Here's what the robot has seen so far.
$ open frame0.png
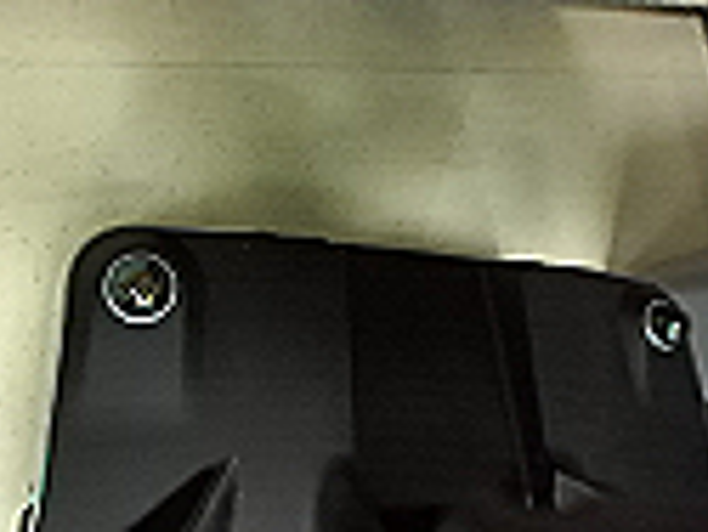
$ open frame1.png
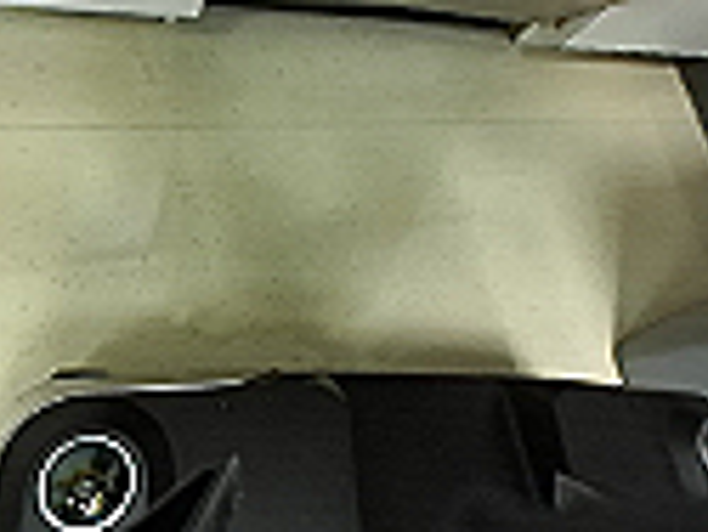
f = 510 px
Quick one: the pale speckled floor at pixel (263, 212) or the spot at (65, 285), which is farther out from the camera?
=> pale speckled floor at pixel (263, 212)
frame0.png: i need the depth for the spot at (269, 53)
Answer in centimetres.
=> 80.6
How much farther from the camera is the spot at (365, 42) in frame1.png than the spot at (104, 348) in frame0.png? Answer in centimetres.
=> 51.5
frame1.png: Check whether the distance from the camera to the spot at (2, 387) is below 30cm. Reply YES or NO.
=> NO
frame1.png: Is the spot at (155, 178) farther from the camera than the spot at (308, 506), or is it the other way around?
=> spot at (155, 178)
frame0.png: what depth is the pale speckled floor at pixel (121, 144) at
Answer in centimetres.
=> 69.8
